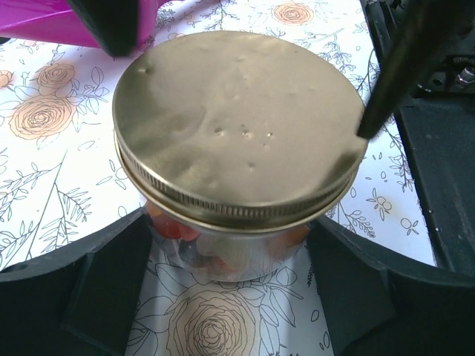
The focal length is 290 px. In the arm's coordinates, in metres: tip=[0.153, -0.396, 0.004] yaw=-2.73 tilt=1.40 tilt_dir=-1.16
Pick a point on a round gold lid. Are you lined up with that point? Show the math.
Round gold lid: at (236, 122)
Going straight down, the gripper lands at: (228, 215)
Error right in the picture ≈ 0.001 m
Error up in the picture ≈ -0.001 m
Picture right, in the arm's axes = (cos(yaw), sin(yaw)) = (cos(-2.73), sin(-2.73)) = (-0.916, -0.400)
Picture up, in the arm's axes = (-sin(yaw), cos(yaw)) = (0.400, -0.916)
Move = error right × picture right + error up × picture up = 0.001 × (-0.916, -0.400) + (-0.001) × (0.400, -0.916) = (-0.001, 0.001) m
New position = tip + move = (0.153, -0.396) + (-0.001, 0.001) = (0.152, -0.395) m
Length of the move = √((-0.001)² + 0.001²) = 0.001 m
Lined up (within 0.02 m)? 0.001 < 0.02, so yes
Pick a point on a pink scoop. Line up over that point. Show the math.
Pink scoop: at (35, 20)
Going straight down, the gripper lands at: (228, 215)
Error right in the picture ≈ -0.109 m
Error up in the picture ≈ 0.097 m
Picture right, in the arm's axes = (cos(yaw), sin(yaw)) = (cos(-2.73), sin(-2.73)) = (-0.916, -0.400)
Picture up, in the arm's axes = (-sin(yaw), cos(yaw)) = (0.400, -0.916)
Move = error right × picture right + error up × picture up = -0.109 × (-0.916, -0.400) + 0.097 × (0.400, -0.916) = (0.139, -0.045) m
New position = tip + move = (0.153, -0.396) + (0.139, -0.045) = (0.292, -0.441) m
Length of the move = √(0.139² + (-0.045)²) = 0.146 m
Lined up already (within 0.02 m)? 0.146 ≥ 0.02, so no
